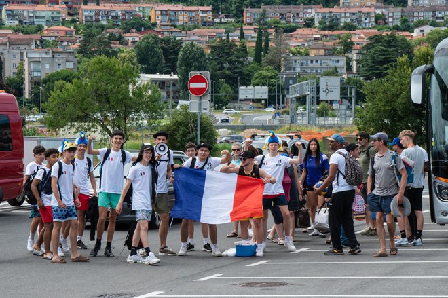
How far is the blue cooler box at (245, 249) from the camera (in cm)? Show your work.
Endpoints: (234, 248), (256, 248)
Actual size ≈ 34.8 cm
Apparent size = 256 - 234 = 22 px
Focal length ≈ 930 px
Distance = focal length · actual size / apparent size = 930 · 34.8 / 22 = 1471.1 cm
